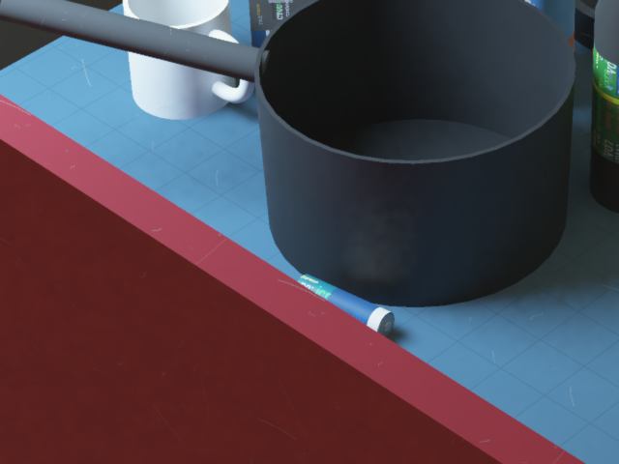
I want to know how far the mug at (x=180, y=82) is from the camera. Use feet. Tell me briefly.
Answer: It's 5.8 ft away.
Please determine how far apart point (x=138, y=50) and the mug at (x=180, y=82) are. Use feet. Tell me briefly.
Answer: 0.4 ft or so.
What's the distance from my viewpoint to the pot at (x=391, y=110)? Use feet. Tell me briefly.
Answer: It's roughly 5.8 ft from the lens.
